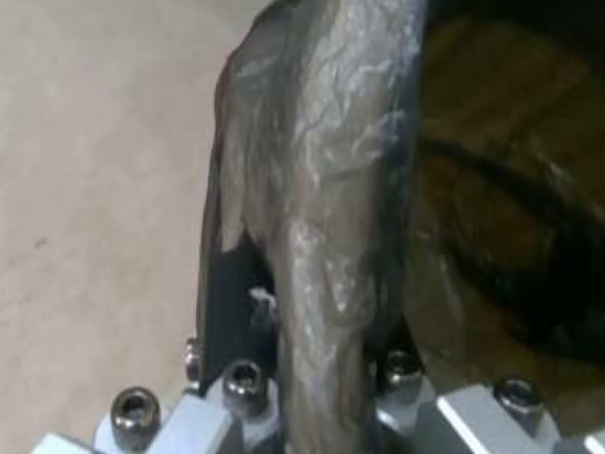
Comparing how far pixel [75, 270] and pixel [142, 2] are from the camera, the farther is pixel [142, 2].
Looking through the camera, pixel [107, 36] is about 67cm away.
Along the camera's viewing axis, pixel [94, 56] is 64cm out.
